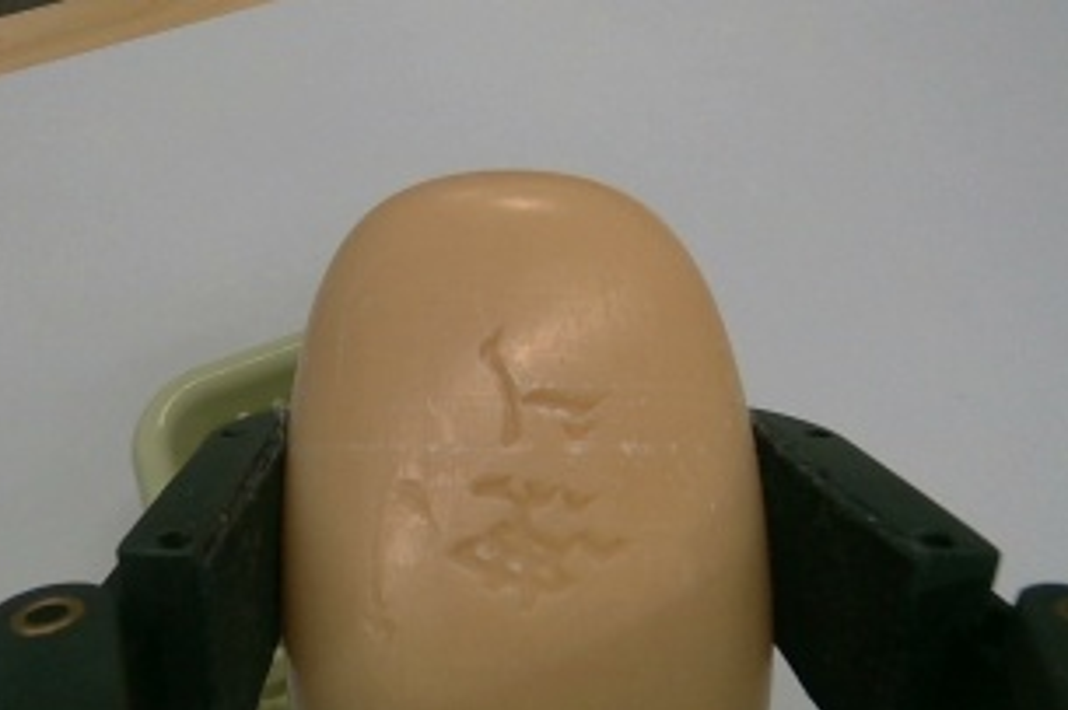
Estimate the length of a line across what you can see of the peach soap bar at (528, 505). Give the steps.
Real size ≈ 5.0 cm
Edges: (288, 505), (761, 505)
Size in pixels = 761 - 288 = 473 px
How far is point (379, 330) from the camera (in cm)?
8.1
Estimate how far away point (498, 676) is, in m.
0.068
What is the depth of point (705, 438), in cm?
7.7
